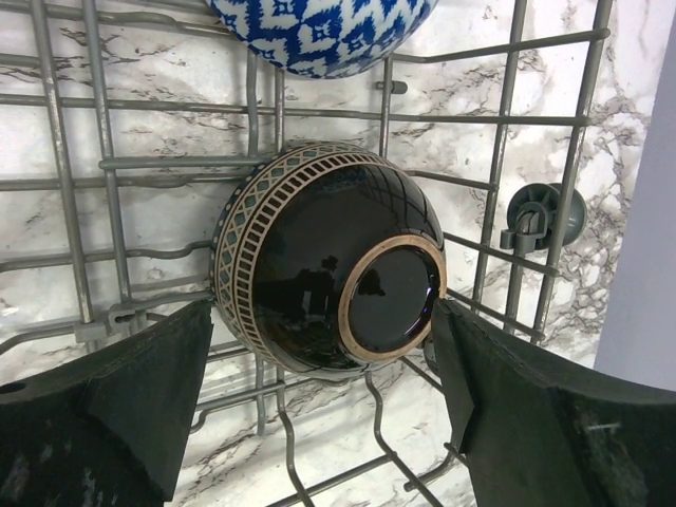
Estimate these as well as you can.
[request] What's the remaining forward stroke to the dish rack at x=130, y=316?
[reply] Approx. 0.9cm
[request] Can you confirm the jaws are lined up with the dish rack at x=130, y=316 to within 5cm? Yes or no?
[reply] No
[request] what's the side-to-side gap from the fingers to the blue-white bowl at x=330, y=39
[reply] 0.2cm to the right
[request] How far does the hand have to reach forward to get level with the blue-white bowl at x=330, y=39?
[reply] Approx. 7.5cm
